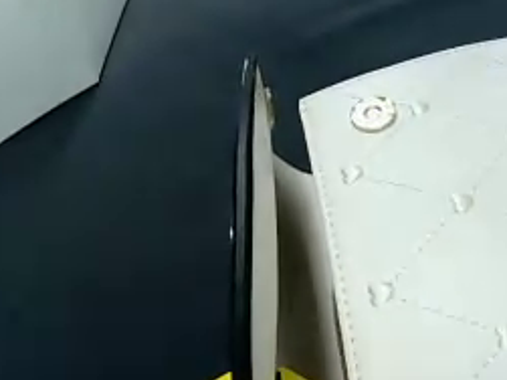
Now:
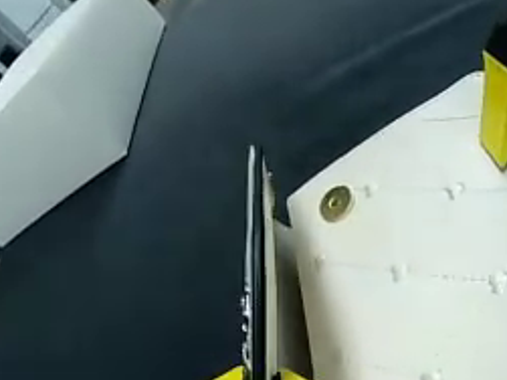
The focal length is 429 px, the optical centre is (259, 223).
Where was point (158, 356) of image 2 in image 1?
[130, 311]
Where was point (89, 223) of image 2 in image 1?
[50, 156]
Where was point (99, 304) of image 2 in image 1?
[59, 247]
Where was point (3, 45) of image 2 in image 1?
out of view
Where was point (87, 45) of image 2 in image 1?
out of view
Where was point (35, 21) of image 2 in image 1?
out of view
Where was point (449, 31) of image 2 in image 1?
out of view
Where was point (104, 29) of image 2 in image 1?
out of view
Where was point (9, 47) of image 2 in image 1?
out of view
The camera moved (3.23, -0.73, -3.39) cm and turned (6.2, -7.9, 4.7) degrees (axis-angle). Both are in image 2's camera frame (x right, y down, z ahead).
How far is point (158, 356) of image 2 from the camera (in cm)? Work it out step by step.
Same point in image 1: (130, 311)
Lens distortion: too large to triangulate
Depth ≈ 28.4 cm
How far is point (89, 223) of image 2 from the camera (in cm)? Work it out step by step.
Same point in image 1: (50, 156)
Lens distortion: too large to triangulate
Depth ≈ 44.9 cm
